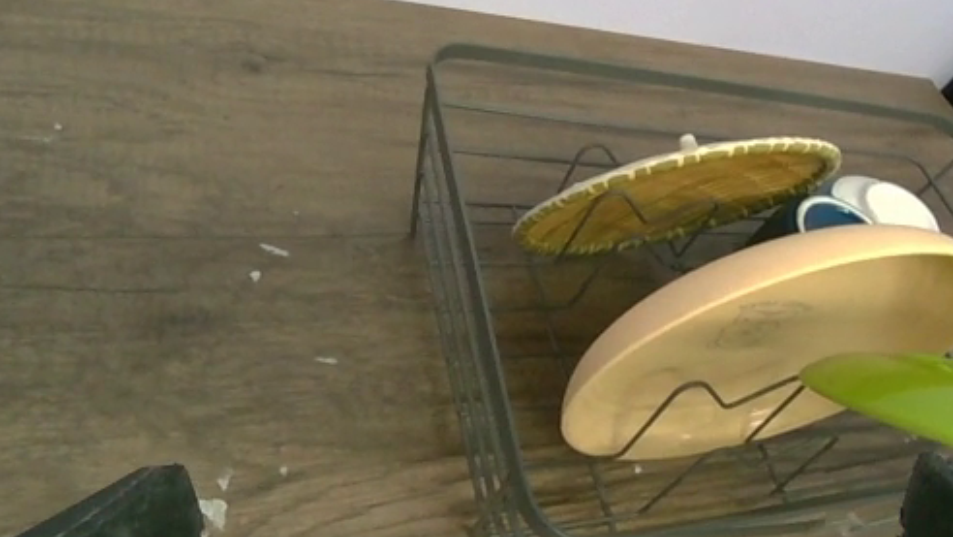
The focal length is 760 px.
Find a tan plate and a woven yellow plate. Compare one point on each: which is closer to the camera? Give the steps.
Tan plate: pixel (795, 301), depth ≈ 33.7 cm
Woven yellow plate: pixel (760, 185), depth ≈ 42.0 cm
Compare the depths: 33.7 < 42.0
Answer: tan plate
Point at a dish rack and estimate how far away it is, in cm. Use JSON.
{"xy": [520, 126], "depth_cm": 54.2}
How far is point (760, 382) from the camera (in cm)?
38.5
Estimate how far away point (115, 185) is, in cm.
39.4
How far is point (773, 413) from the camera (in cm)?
39.5
